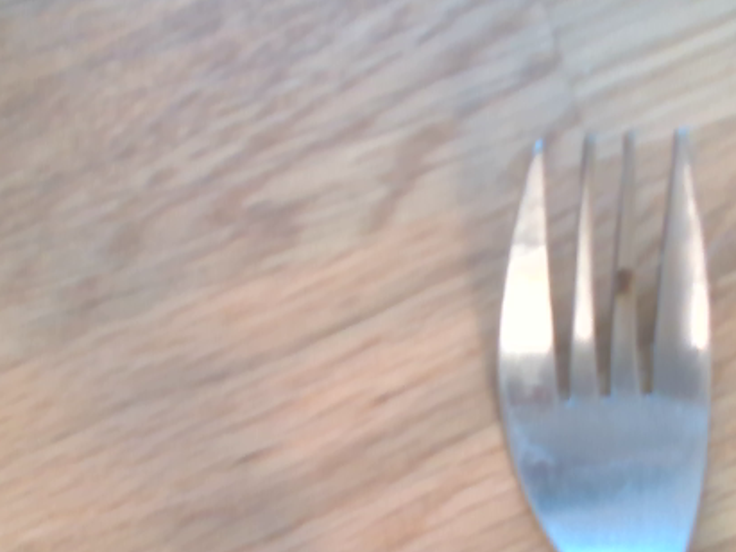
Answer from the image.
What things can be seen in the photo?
a fork and a wooden surface
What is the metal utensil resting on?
a wooden surface
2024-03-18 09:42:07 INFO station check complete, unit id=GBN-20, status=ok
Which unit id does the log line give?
The unit id in the log line is GBN-20.
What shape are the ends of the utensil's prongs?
narrow and tapered
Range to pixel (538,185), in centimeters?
13.9
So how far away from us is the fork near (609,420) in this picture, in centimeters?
13.7
